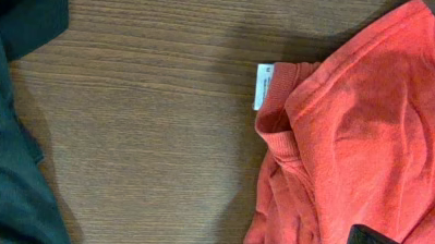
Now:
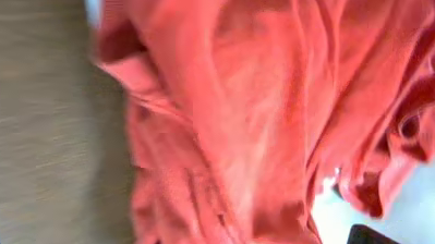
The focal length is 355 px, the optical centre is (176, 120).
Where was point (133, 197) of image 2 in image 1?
[249, 234]
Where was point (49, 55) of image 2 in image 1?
[222, 119]
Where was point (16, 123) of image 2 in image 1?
[188, 158]
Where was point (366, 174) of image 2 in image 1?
out of view
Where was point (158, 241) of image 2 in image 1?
out of view
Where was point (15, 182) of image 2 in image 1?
[174, 197]
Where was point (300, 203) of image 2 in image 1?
out of view
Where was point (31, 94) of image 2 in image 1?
[203, 141]
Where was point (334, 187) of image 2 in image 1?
out of view
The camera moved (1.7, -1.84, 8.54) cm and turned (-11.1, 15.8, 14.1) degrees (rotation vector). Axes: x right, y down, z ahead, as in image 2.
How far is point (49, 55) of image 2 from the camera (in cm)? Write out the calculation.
Match in image 1: (222, 119)
Lens distortion: small
With the camera's turn undone = (222, 119) rotated by (11.1, -15.8, -14.1) degrees = (114, 50)
Shift in x = 114 - 49 = 65 px
Pixels from centre = 114 - 176 = -62 px
Depth = (focal length · move right - pixels from centre · move ahead) / shift = (355 · 1.7 - (-62) · 8.54) / 65 = (603.5 - (-529.48)) / 65 = 1132.98 / 65 = 17.4 cm
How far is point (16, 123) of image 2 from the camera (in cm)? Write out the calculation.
Match in image 1: (188, 158)
Lens distortion: small
With the camera's turn undone = (188, 158) rotated by (11.1, -15.8, -14.1) degrees = (90, 98)
Shift in x = 90 - 16 = 74 px
Pixels from centre = 90 - 176 = -86 px
Depth = (focal length · move right - pixels from centre · move ahead) / shift = (355 · 1.7 - (-86) · 8.54) / 74 = (603.5 - (-734.44)) / 74 = 1337.94 / 74 = 18.1 cm
